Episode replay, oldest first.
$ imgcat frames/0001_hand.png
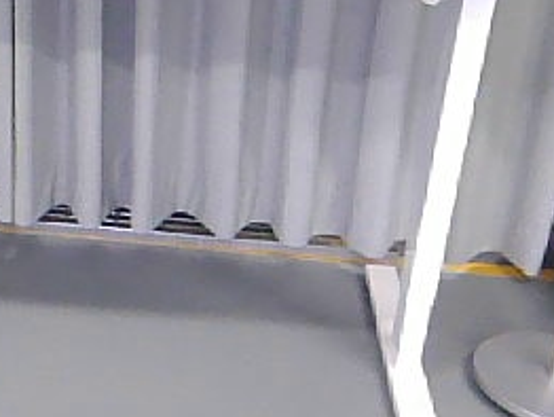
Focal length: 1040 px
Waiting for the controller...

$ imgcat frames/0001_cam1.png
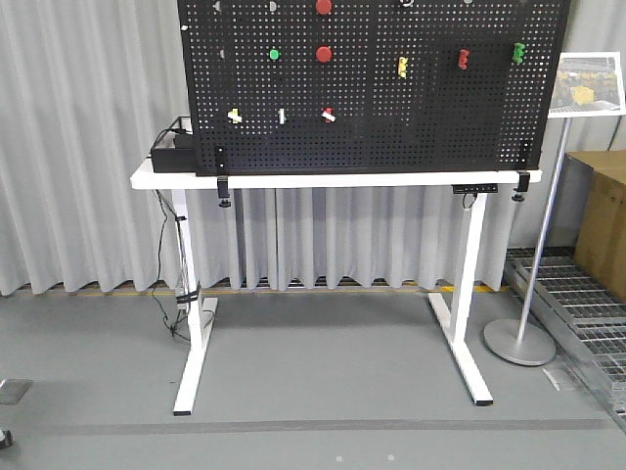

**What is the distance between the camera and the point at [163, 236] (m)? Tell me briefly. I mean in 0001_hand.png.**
About 2.15 metres from the camera.

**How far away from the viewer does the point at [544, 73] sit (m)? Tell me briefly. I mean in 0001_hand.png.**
2.07 metres, roughly.

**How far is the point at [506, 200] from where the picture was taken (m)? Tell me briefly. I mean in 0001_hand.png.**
Somewhere near 2.19 metres.

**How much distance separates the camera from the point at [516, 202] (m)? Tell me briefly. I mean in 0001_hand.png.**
Maybe 2.18 metres.

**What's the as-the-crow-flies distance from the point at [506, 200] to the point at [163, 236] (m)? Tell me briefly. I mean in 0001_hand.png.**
Roughly 0.71 metres.

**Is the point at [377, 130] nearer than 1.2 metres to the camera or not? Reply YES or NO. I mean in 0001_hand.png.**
NO

